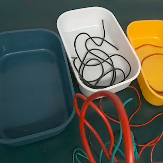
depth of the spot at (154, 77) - 55.2 centimeters
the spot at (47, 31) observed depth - 52.1 centimeters
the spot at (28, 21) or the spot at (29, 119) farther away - the spot at (28, 21)
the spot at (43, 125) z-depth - 47.5 centimeters
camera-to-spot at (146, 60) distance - 58.0 centimeters
